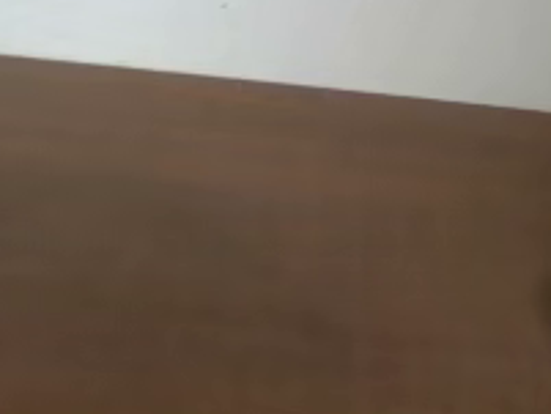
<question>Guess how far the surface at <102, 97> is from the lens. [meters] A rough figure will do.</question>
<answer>0.58 m</answer>
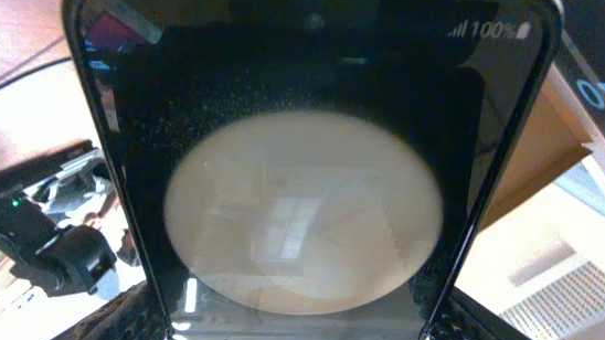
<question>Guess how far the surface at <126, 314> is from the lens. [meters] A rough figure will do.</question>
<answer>0.07 m</answer>
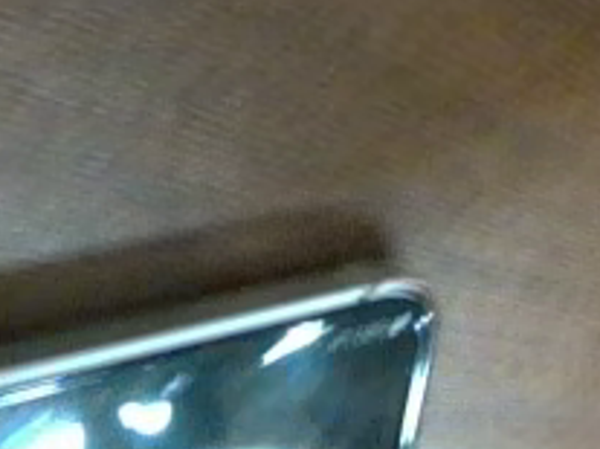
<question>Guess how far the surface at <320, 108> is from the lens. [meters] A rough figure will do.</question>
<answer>0.11 m</answer>
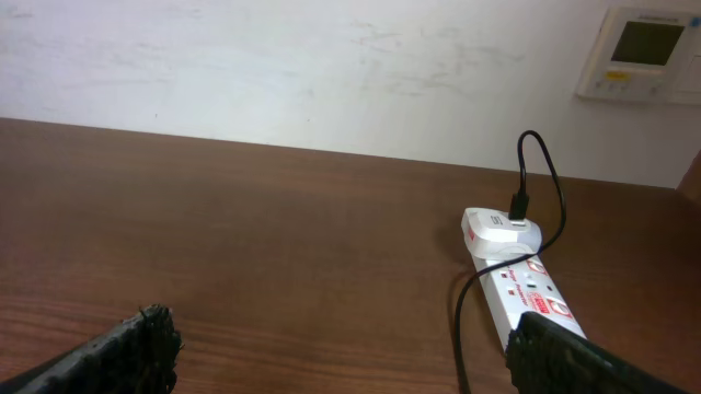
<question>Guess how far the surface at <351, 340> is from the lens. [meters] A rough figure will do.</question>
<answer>0.29 m</answer>
